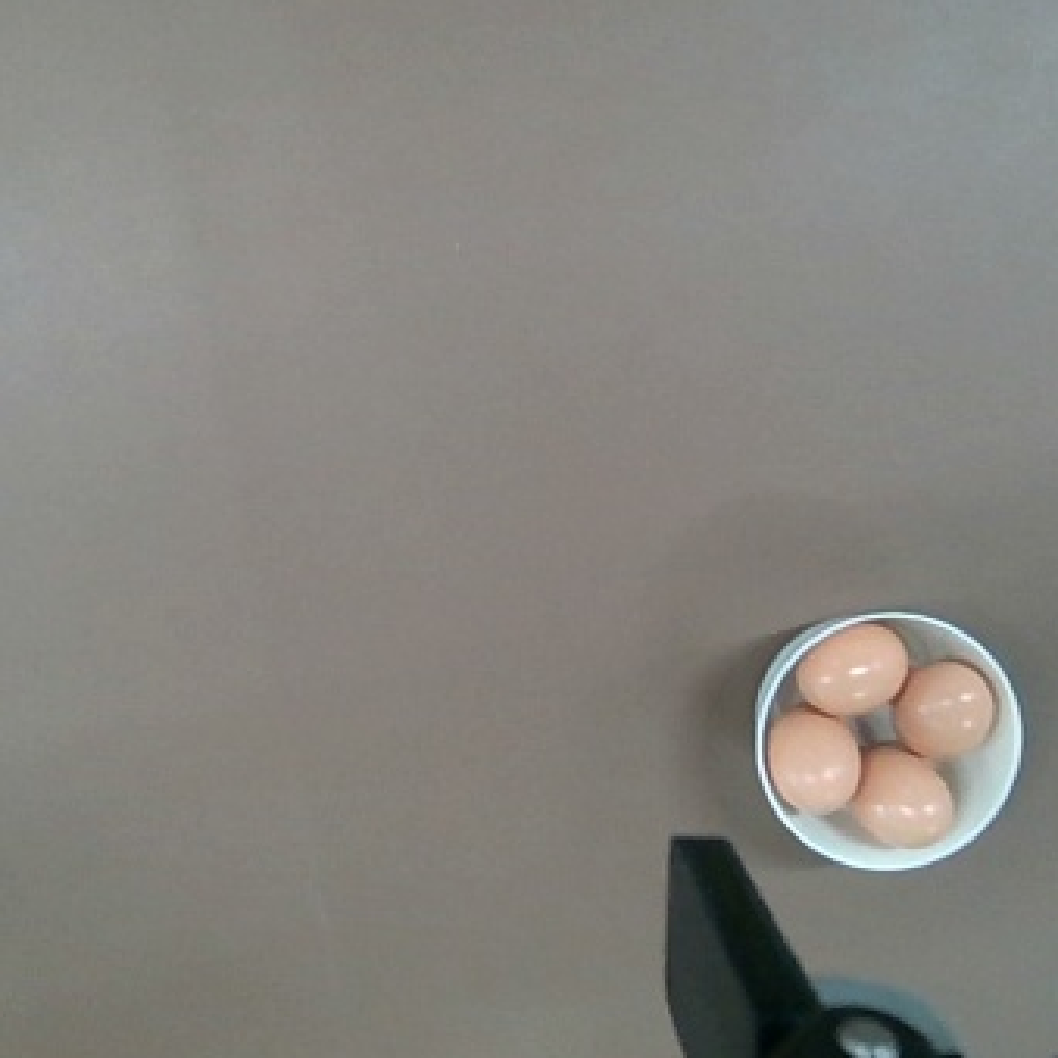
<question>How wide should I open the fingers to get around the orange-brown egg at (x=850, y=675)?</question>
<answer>~0.051 metres</answer>
